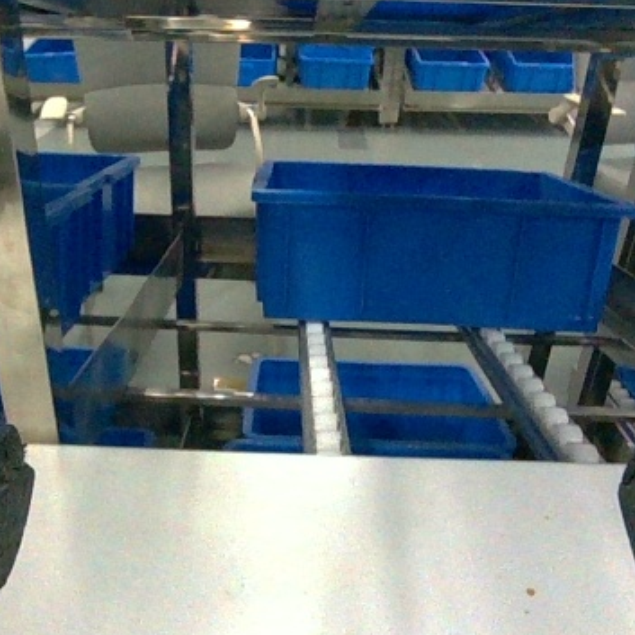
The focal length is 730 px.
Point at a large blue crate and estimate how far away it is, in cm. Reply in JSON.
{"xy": [500, 272], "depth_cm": 91.0}
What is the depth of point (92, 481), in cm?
49.0
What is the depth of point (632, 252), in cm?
111.2
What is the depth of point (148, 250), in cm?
121.0
